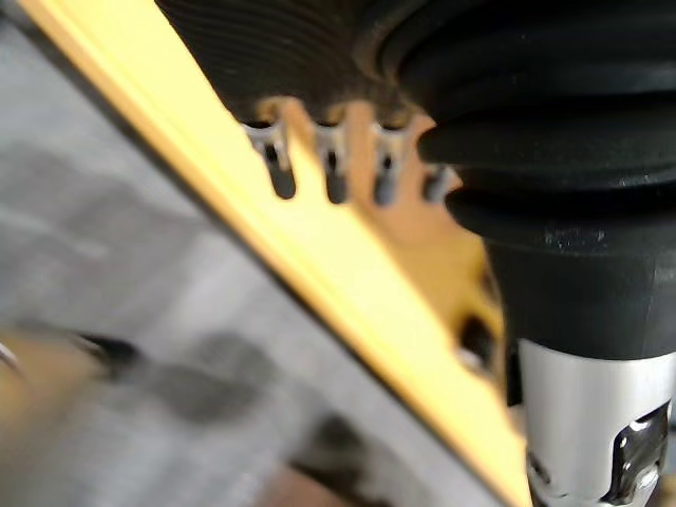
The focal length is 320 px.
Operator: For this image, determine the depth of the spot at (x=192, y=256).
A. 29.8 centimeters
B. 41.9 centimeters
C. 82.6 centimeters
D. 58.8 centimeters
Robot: D.
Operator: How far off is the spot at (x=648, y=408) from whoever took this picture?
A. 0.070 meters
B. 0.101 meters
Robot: A.
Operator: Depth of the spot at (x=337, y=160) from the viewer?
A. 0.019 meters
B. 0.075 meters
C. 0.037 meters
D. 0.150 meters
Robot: D.
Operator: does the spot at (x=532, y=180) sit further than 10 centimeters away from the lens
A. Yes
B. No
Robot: B.
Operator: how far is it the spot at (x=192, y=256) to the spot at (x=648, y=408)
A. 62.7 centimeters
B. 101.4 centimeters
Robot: A.
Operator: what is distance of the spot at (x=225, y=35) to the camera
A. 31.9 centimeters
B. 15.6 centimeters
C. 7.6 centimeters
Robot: C.
